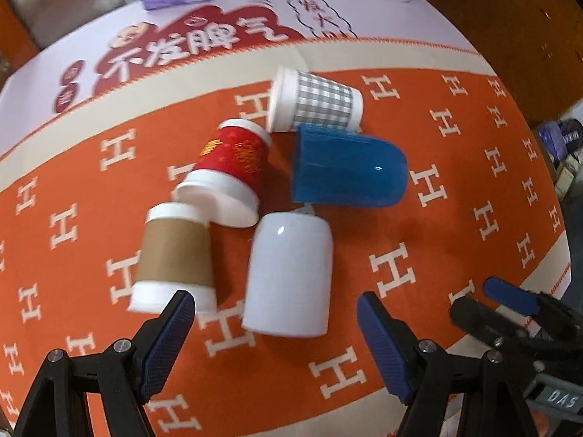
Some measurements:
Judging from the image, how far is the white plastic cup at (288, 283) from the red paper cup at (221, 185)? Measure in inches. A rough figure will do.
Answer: Approximately 3 in
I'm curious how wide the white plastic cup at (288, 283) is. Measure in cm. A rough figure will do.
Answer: Approximately 7 cm
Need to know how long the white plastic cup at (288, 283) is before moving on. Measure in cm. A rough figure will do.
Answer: Approximately 9 cm
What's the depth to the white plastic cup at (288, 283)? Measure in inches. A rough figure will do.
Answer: Approximately 7 in
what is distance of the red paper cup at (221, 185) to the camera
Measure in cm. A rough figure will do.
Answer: Approximately 18 cm
